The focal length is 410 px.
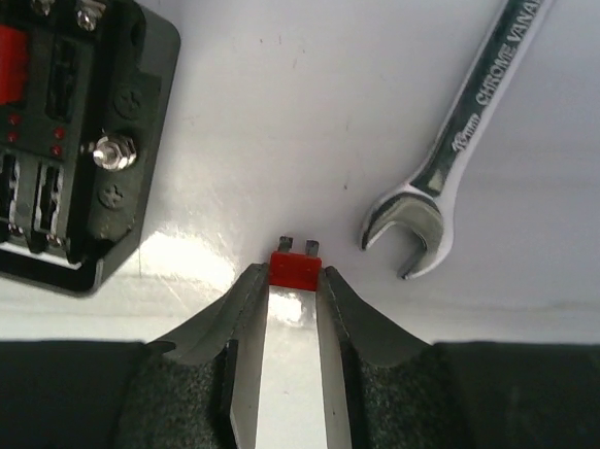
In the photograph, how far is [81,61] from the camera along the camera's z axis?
107mm

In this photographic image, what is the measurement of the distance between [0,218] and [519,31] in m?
0.169

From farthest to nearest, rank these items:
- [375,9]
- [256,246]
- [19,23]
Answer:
[256,246] > [375,9] > [19,23]

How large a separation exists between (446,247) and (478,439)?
122 millimetres

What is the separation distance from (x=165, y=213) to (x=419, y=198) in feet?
0.295

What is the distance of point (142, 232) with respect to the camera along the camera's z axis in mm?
148

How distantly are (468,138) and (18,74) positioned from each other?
0.134m

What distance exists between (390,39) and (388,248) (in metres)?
0.071

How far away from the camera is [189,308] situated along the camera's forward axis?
157 mm

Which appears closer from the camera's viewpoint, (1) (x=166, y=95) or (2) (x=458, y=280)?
(1) (x=166, y=95)

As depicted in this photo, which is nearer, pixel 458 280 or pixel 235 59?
pixel 235 59

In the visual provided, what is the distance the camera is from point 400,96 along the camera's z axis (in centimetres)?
13.4

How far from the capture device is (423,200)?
0.140 m

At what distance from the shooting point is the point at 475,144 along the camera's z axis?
13.7 centimetres

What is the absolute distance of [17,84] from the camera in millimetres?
105

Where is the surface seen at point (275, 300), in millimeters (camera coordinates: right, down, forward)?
(-9, 29, 156)

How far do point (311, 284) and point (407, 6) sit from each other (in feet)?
0.317

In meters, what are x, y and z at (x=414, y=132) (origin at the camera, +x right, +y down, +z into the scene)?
(0.039, -0.031, 0.138)

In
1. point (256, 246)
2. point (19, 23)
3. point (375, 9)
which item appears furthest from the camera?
point (256, 246)

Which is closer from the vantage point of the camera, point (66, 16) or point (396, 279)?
point (66, 16)

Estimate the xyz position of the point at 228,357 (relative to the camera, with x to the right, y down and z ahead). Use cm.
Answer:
(-1.2, 2.2, 6.7)

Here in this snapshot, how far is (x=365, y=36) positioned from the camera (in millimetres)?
129

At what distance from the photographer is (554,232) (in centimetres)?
14.9
